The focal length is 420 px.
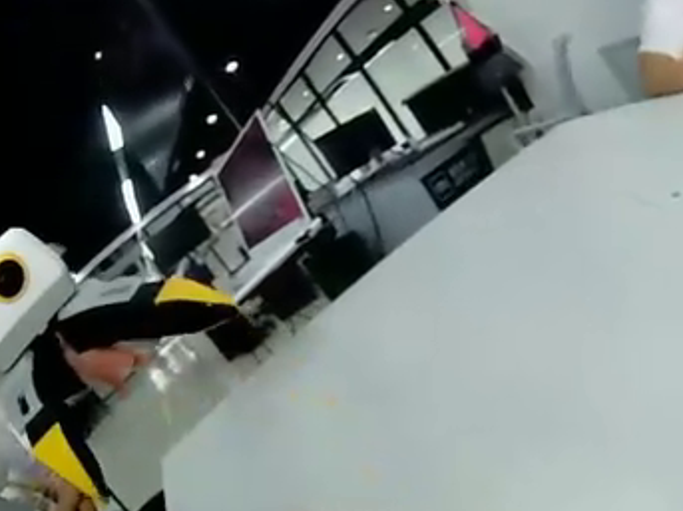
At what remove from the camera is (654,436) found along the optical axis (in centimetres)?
15.1

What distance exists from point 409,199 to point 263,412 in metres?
1.801

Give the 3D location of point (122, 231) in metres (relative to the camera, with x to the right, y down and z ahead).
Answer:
(-2.642, -0.388, 4.624)

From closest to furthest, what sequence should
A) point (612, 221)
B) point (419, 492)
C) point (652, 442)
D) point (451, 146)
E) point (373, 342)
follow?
1. point (652, 442)
2. point (419, 492)
3. point (612, 221)
4. point (373, 342)
5. point (451, 146)

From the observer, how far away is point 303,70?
4307 millimetres

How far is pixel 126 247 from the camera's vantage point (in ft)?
15.193

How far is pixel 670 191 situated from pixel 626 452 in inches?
12.98

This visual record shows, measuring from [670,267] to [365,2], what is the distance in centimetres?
369.7

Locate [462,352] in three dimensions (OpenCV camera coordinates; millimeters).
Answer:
(100, 80, 332)

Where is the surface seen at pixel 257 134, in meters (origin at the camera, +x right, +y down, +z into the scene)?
(-0.155, -0.227, 0.747)

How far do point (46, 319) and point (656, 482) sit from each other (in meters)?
0.343

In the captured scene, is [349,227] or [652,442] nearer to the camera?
[652,442]

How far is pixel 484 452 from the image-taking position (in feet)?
0.720

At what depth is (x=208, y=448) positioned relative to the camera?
18.62 inches

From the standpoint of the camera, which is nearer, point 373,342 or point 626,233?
point 626,233

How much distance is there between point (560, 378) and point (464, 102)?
9.668 ft

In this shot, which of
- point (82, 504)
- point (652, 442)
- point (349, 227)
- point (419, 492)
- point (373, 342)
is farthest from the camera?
point (349, 227)

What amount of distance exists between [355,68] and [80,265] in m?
3.723

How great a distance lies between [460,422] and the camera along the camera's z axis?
256 mm

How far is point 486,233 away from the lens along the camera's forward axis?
0.550 metres

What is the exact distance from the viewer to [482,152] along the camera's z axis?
213.8 cm

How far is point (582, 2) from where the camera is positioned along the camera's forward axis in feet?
4.823

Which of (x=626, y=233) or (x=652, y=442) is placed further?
(x=626, y=233)
